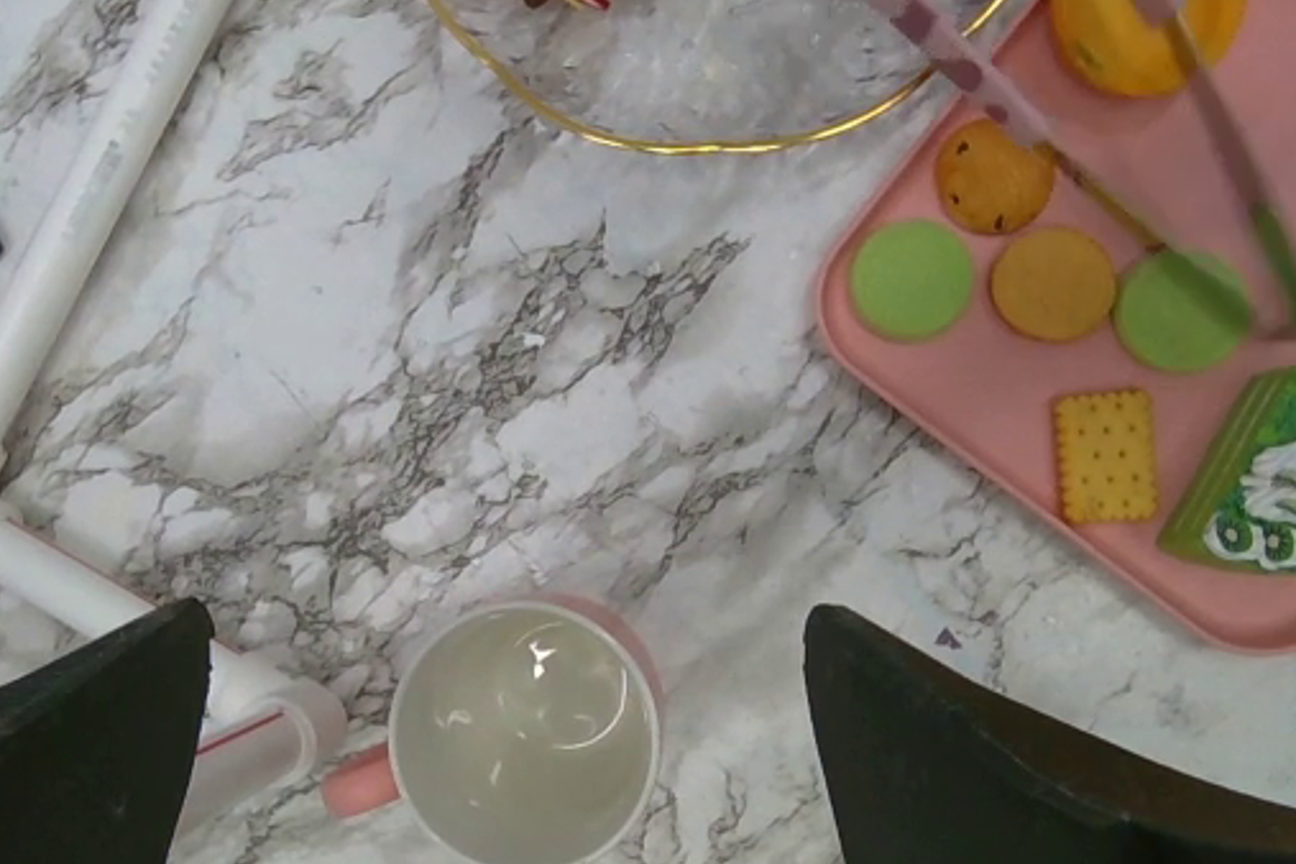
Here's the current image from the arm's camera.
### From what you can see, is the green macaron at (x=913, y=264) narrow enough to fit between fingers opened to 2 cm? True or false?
False.

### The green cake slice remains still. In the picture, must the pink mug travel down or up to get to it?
Up.

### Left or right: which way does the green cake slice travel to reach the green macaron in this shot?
Left.

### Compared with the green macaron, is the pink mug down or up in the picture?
Down.

